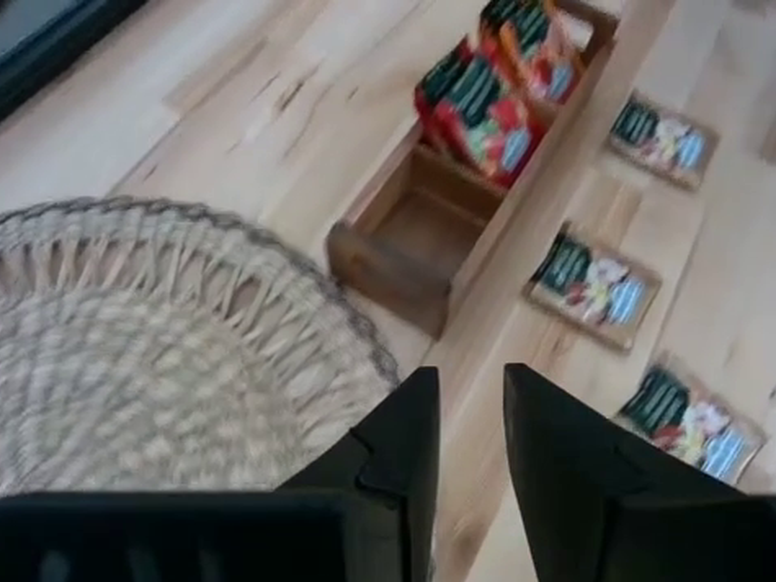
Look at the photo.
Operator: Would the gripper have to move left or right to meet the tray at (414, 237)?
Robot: Left.
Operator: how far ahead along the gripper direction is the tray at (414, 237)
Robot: Approximately 23.3 centimetres.
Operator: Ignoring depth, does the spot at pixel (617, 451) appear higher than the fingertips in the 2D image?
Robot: No.
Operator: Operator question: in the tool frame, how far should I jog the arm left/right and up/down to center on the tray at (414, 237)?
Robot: Left 1.8 centimetres and down 2.3 centimetres.
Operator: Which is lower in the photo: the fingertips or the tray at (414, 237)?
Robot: The fingertips.
